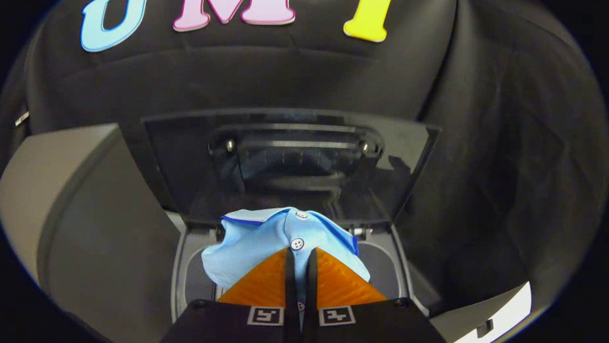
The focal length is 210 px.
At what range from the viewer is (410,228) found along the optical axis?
2.896 feet

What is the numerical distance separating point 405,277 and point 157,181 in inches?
37.19

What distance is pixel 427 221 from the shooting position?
30.89 inches

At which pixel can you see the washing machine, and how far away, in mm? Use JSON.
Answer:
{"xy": [384, 266], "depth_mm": 300}

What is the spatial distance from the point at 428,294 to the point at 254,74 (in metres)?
1.294

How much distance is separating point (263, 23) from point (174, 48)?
11.00 inches

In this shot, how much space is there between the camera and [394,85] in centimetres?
62.9

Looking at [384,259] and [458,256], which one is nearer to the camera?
[384,259]

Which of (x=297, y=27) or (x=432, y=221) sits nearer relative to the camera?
(x=297, y=27)

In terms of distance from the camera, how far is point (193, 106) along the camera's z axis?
58.7 centimetres

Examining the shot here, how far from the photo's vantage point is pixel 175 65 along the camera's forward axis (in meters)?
0.466

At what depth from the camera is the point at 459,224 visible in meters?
0.631

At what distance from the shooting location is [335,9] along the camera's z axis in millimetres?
415

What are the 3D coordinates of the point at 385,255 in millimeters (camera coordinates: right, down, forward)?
(134, 163, 307)

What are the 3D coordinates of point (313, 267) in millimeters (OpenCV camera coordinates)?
(5, 65, 112)

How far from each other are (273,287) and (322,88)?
2.124 ft

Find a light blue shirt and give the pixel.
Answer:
(267, 240)

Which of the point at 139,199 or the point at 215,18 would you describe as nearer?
the point at 139,199

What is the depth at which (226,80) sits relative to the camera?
549mm

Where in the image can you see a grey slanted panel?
(84, 227)
